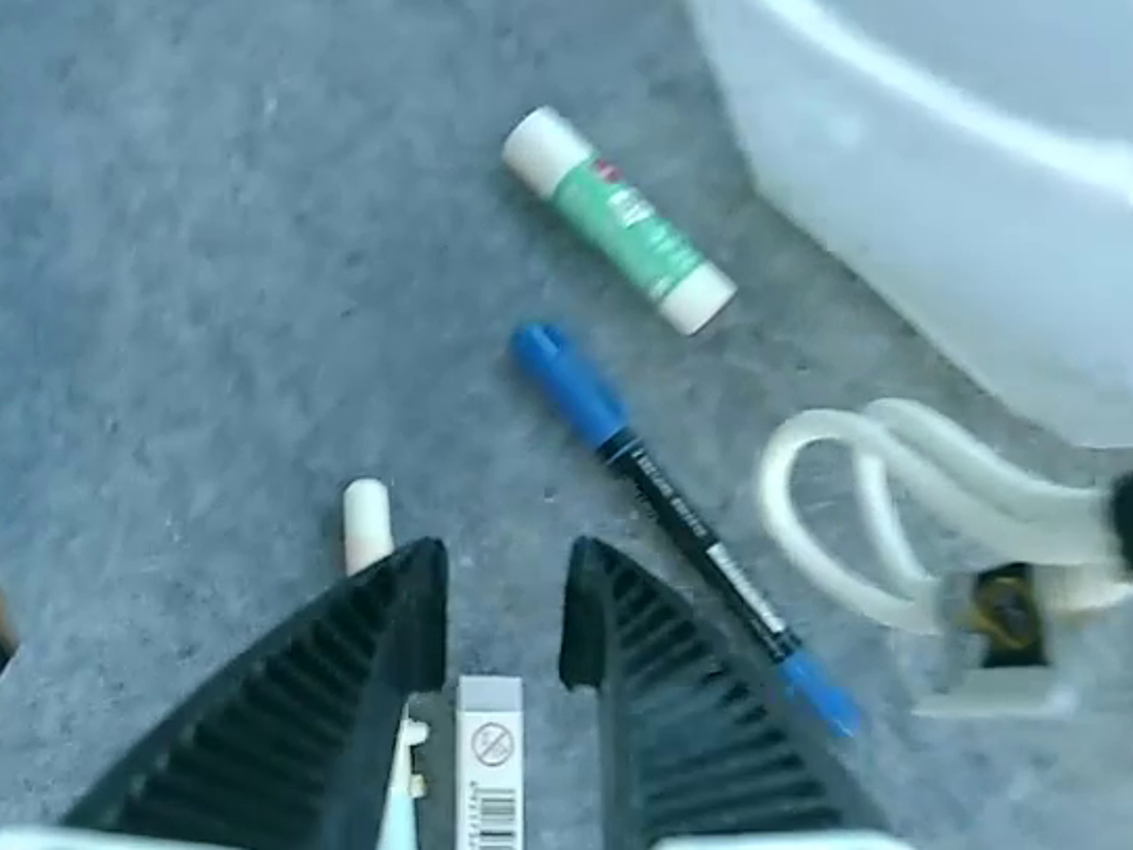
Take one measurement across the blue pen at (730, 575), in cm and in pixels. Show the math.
Real size: about 14.0 cm
Edge pixels: (524, 326), (856, 726)
Apparent size = sqrt((856 - 524)^2 + (726 - 326)^2) = 520 px
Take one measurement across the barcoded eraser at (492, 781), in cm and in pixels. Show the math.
Real size: about 1.6 cm
Edge pixels: (457, 781), (522, 781)
Apparent size = 522 - 457 = 65 px
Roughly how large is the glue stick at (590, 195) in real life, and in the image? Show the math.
Real size: about 8.1 cm
Edge pixels: (518, 125), (712, 313)
Apparent size = sqrt((712 - 518)^2 + (313 - 125)^2) = 270 px
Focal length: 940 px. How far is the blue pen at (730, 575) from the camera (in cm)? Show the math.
Distance from the camera = focal length * real size / apparent size = 940 * 14.0 / 520 = 25.3 cm
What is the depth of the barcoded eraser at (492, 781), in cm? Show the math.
Distance from the camera = focal length * real size / apparent size = 940 * 1.6 / 65 = 23.1 cm
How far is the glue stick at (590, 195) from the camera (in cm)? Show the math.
Distance from the camera = focal length * real size / apparent size = 940 * 8.1 / 270 = 28.2 cm
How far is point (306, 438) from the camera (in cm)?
26.3
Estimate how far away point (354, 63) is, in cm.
30.2
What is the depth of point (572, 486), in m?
0.268
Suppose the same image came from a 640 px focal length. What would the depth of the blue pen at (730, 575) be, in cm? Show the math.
Distance from the camera = focal length * real size / apparent size = 640 * 14.0 / 520 = 17.2 cm
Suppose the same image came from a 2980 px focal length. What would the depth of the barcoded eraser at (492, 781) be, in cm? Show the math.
Distance from the camera = focal length * real size / apparent size = 2980 * 1.6 / 65 = 73.4 cm
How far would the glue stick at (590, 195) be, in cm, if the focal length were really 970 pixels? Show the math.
Distance from the camera = focal length * real size / apparent size = 970 * 8.1 / 270 = 29.1 cm
